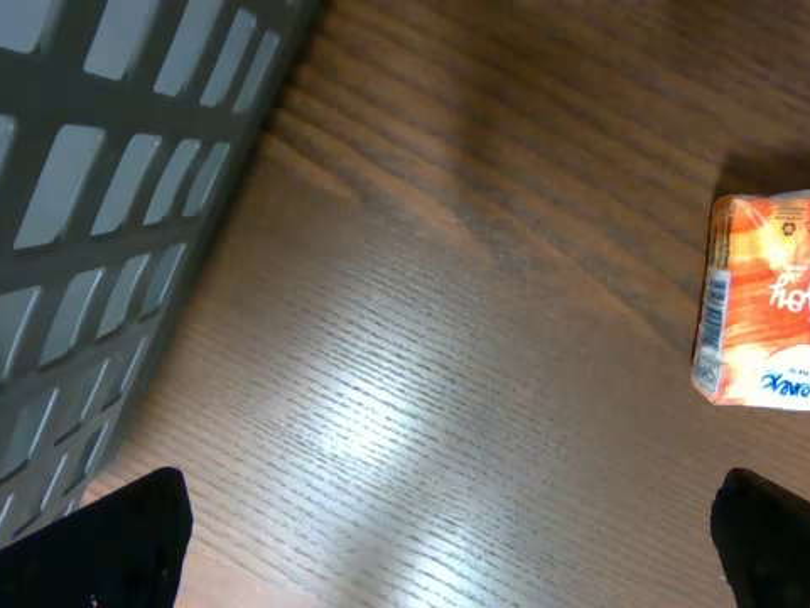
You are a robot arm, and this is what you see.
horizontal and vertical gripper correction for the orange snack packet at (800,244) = 11.9cm right, 1.0cm up.
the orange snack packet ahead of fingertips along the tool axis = 10.3cm.
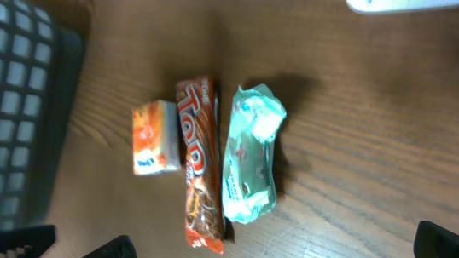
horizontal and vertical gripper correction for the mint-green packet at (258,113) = 0.7cm left, 0.9cm up.
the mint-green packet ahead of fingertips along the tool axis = 13.5cm.
